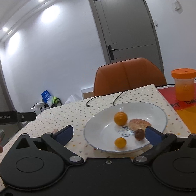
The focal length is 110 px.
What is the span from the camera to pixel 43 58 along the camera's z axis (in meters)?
1.861

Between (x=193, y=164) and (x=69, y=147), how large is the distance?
0.295m

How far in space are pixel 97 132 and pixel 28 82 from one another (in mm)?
2410

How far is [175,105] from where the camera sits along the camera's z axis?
32.1 centimetres

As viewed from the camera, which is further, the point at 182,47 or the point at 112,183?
the point at 182,47

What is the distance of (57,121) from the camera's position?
1.565 ft

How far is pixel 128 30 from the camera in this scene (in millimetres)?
1453

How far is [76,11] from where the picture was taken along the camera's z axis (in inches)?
57.59

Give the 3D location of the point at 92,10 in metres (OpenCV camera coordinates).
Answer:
(-0.127, -1.421, 1.422)

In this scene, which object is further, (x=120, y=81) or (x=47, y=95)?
(x=47, y=95)

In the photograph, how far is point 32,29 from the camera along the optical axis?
66.19 inches

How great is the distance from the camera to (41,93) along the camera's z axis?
6.960ft

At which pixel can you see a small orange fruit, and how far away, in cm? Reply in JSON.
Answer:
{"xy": [120, 142], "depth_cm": 22.3}

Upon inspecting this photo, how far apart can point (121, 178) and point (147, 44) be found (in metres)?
1.820

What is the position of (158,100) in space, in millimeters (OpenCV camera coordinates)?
(228, 9, 382)

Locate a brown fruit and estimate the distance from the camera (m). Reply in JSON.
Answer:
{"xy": [139, 134], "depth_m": 0.224}

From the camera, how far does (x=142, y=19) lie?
1.337 m

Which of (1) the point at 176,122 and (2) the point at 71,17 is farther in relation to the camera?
(2) the point at 71,17

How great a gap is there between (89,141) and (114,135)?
0.240 feet
